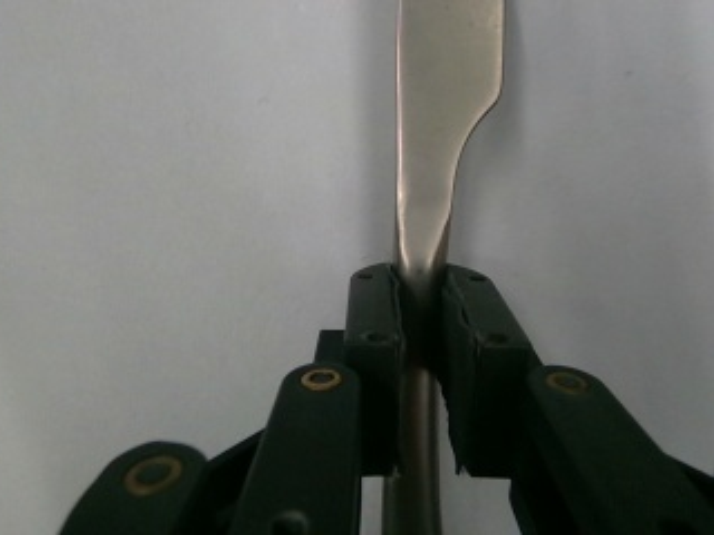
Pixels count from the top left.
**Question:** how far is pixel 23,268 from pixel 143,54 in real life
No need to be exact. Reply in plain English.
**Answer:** The 3D distance between pixel 143,54 and pixel 23,268 comes to 6 cm.

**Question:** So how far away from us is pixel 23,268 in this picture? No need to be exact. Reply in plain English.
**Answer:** In this image, the depth of pixel 23,268 is roughly 11 cm.

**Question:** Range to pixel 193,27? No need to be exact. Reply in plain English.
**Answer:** The camera sees pixel 193,27 at a depth of 11 cm.

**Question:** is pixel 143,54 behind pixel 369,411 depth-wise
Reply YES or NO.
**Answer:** YES

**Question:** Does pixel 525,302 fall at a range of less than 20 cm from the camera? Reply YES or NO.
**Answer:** YES

